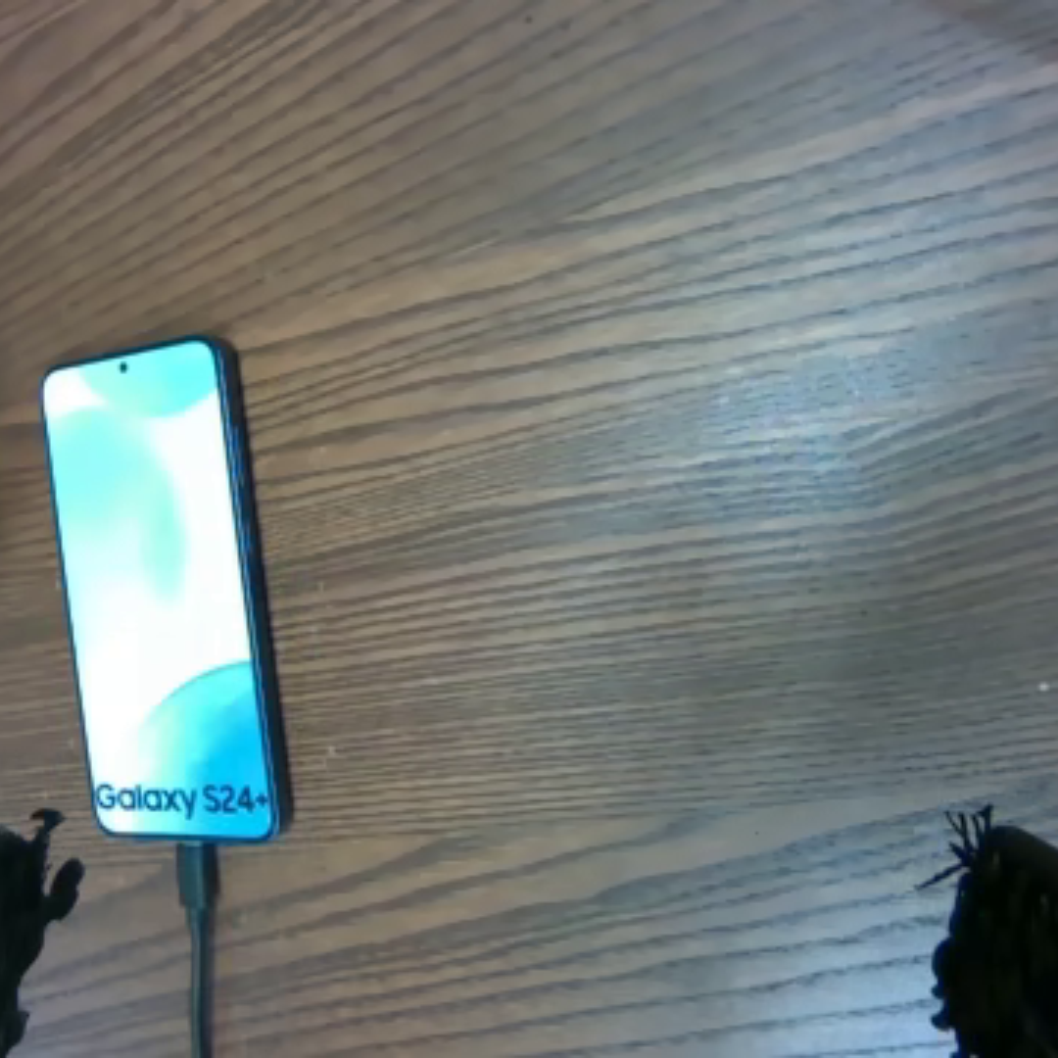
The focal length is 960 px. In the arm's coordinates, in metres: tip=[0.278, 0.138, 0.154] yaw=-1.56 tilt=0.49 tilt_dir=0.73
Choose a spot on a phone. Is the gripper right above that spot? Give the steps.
Phone: at (145, 421)
Going straight down, the gripper lands at: (715, 619)
Gap right in the picture ≈ -0.175 m
Gap up in the picture ≈ 0.052 m
Picture right, in the arm's axes = (cos(yaw), sin(yaw)) = (cos(-1.56), sin(-1.56)) = (0.011, -1.000)
Picture up, in the arm's axes = (-sin(yaw), cos(yaw)) = (1.000, 0.011)
Move = gap right * picture right + gap up * picture up = -0.175 * (0.011, -1.000) + 0.052 * (1.000, 0.011) = (0.050, 0.176) m
Goal = tip + move = (0.278, 0.138) + (0.050, 0.176) = (0.328, 0.314) m
Length of the move = sqrt(0.050^2 + 0.176^2) = 0.183 m
Lined up (within 0.02 m)? 0.183 >= 0.02, so no
